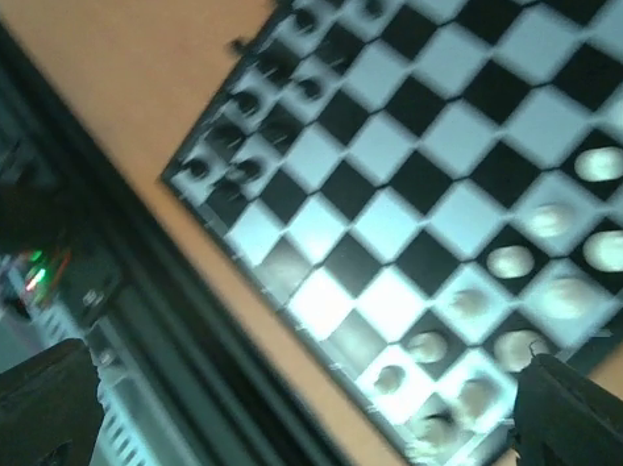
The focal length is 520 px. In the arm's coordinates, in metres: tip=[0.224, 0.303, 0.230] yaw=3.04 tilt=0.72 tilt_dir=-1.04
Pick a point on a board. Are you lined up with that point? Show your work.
Board: pixel (457, 158)
Going straight down, the gripper lands at: (489, 298)
Error right in the image ≈ -0.014 m
Error up in the image ≈ 0.075 m
Image right, in the arm's axes = (cos(yaw), sin(yaw)) = (cos(3.04), sin(3.04)) = (-0.995, 0.101)
Image up, in the arm's axes = (-sin(yaw), cos(yaw)) = (-0.101, -0.995)
Move = error right * image right + error up * image up = -0.014 * (-0.995, 0.101) + 0.075 * (-0.101, -0.995) = (0.006, -0.076) m
Target = tip + move = (0.224, 0.303) + (0.006, -0.076) = (0.230, 0.227) m
Length of the move = sqrt(0.006^2 + (-0.076)^2) = 0.076 m
Lined up (within 0.02 m)? 0.076 >= 0.02, so no
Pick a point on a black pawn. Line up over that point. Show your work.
Black pawn: pixel (246, 102)
Going straight down, the gripper lands at: (489, 298)
Error right in the image ≈ -0.154 m
Error up in the image ≈ 0.126 m
Image right, in the arm's axes = (cos(yaw), sin(yaw)) = (cos(3.04), sin(3.04)) = (-0.995, 0.101)
Image up, in the arm's axes = (-sin(yaw), cos(yaw)) = (-0.101, -0.995)
Move = error right * image right + error up * image up = -0.154 * (-0.995, 0.101) + 0.126 * (-0.101, -0.995) = (0.141, -0.141) m
Target = tip + move = (0.224, 0.303) + (0.141, -0.141) = (0.365, 0.162) m
Length of the move = sqrt(0.141^2 + (-0.141)^2) = 0.199 m
Lined up before the move (within 0.02 m)? 0.199 >= 0.02, so no
